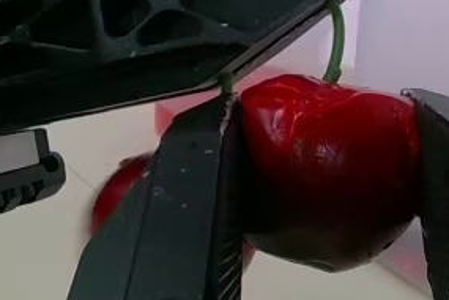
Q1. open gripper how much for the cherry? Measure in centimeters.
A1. 2.5cm.

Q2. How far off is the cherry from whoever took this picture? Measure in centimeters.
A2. 8.2cm.

